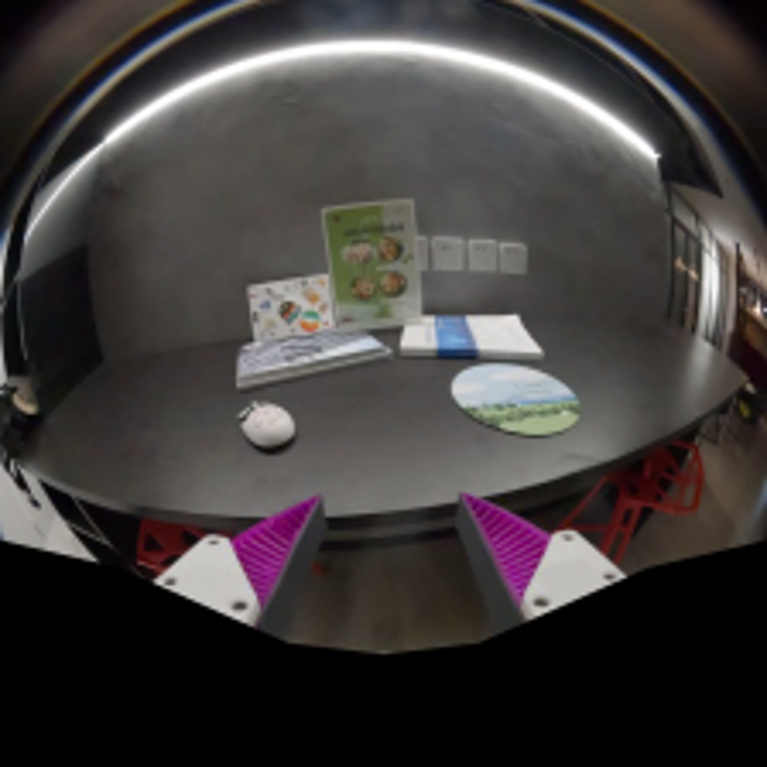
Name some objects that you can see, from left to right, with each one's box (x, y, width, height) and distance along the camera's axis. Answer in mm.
- white computer mouse: [240, 401, 54, 48]; 345 mm
- white patterned card: [247, 274, 89, 68]; 727 mm
- green menu sign: [322, 199, 99, 130]; 682 mm
- white and blue book: [401, 315, 143, 45]; 635 mm
- white wall socket: [431, 236, 35, 35]; 746 mm
- round landscape mouse pad: [452, 363, 127, 72]; 445 mm
- white wall socket: [469, 240, 31, 34]; 754 mm
- white wall socket: [500, 243, 27, 31]; 758 mm

